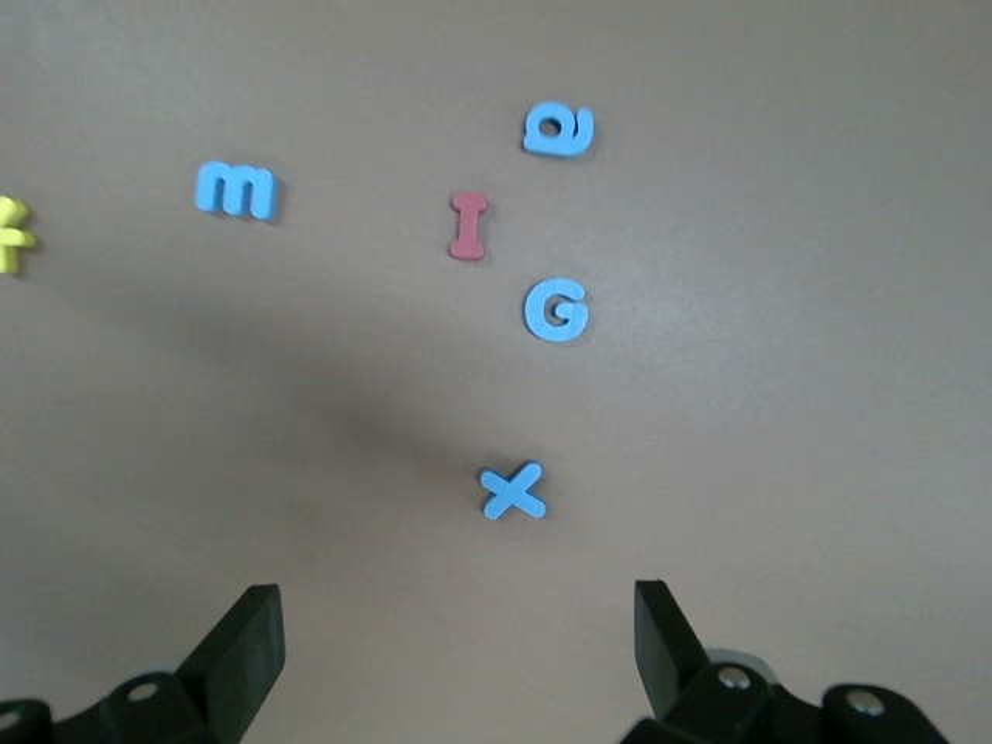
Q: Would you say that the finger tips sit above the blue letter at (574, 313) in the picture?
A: no
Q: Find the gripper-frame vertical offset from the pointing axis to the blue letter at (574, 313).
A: up: 74 millimetres
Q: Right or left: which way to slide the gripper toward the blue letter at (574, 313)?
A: right
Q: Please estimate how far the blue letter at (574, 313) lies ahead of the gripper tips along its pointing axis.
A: 143 millimetres
